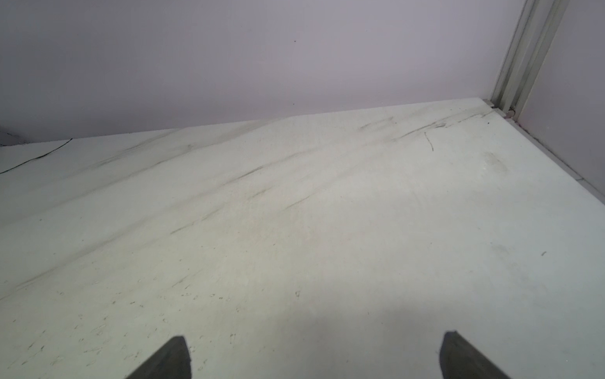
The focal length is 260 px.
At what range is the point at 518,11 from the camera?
0.338 meters

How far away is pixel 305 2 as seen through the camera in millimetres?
335

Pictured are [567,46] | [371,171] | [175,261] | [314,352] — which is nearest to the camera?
[314,352]

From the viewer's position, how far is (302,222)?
232 mm

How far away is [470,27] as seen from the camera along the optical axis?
34.6cm

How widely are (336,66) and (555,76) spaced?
0.273m

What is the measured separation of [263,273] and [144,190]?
0.583 ft

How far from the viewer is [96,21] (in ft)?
1.134

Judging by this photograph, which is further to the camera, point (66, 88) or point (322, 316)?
point (66, 88)

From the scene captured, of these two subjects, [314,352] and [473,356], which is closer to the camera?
[473,356]

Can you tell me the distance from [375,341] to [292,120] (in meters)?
0.291

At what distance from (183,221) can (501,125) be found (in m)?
0.376

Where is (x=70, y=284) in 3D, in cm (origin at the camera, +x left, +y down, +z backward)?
(18.2, 7.0, -20.8)

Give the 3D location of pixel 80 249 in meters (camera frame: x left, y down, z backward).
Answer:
(0.196, 0.050, -0.235)

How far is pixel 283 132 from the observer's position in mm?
354

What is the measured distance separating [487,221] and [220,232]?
0.745ft

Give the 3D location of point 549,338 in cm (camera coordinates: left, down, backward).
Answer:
(-14.5, 8.1, -14.5)

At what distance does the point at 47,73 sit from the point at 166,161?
22.7cm

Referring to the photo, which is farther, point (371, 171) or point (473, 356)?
point (371, 171)

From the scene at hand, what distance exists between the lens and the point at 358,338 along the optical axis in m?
0.156

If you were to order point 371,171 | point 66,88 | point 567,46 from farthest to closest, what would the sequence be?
point 66,88 > point 567,46 > point 371,171

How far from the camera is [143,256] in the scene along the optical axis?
222 mm

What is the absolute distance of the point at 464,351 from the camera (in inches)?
3.06
